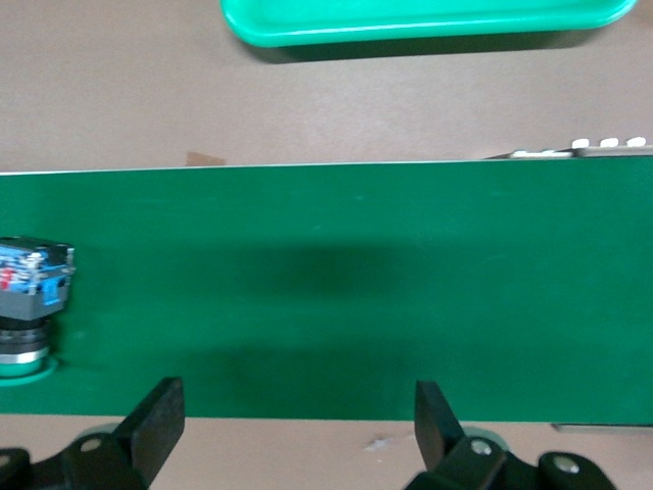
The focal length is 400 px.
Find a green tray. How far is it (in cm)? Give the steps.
Location: (263, 22)
Endpoints: (228, 23), (609, 23)
Span in pixels = 609 − 228 = 381 px
Real span ≈ 23.0 cm
Distance from the camera = focal length × real span / span in pixels = 400 × 23.0 / 381 = 24.1 cm
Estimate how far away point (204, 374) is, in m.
0.234
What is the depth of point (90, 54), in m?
0.279
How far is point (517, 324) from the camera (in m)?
0.218
